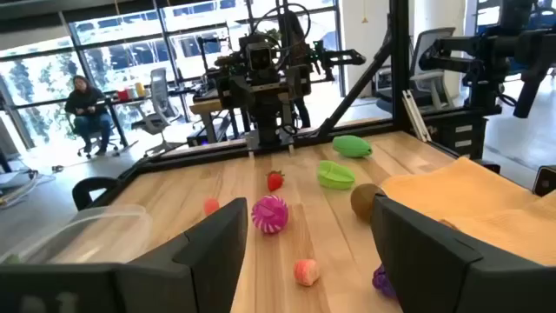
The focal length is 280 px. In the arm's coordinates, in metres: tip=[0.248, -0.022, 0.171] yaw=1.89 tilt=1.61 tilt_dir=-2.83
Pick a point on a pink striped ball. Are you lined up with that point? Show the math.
Pink striped ball: at (269, 214)
Going straight down, the gripper lands: below the picture
Gap right in the picture ≈ -0.047 m
Gap up in the picture ≈ 0.261 m
Picture right, in the arm's axes = (cos(yaw), sin(yaw)) = (cos(1.89), sin(1.89)) = (-0.314, 0.949)
Picture up, in the arm's axes = (-sin(yaw), cos(yaw)) = (-0.949, -0.314)
Move = gap right * picture right + gap up * picture up = -0.047 * (-0.314, 0.949) + 0.261 * (-0.949, -0.314) = (-0.233, -0.127) m
Target = tip + move = (0.248, -0.022) + (-0.233, -0.127) = (0.015, -0.149) m
Distance to move = sqrt((-0.233)^2 + (-0.127)^2) = 0.265 m
Lined up (within 0.02 m)? 0.265 >= 0.02, so no
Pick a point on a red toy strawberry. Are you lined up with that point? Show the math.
Red toy strawberry: at (274, 178)
Going straight down, the gripper lands: below the picture
Gap right in the picture ≈ -0.043 m
Gap up in the picture ≈ 0.414 m
Picture right, in the arm's axes = (cos(yaw), sin(yaw)) = (cos(1.89), sin(1.89)) = (-0.314, 0.949)
Picture up, in the arm's axes = (-sin(yaw), cos(yaw)) = (-0.949, -0.314)
Move = gap right * picture right + gap up * picture up = -0.043 * (-0.314, 0.949) + 0.414 * (-0.949, -0.314) = (-0.379, -0.171) m
Target = tip + move = (0.248, -0.022) + (-0.379, -0.171) = (-0.131, -0.193) m
Distance to move = sqrt((-0.379)^2 + (-0.171)^2) = 0.416 m
Lined up (within 0.02 m)? 0.416 >= 0.02, so no
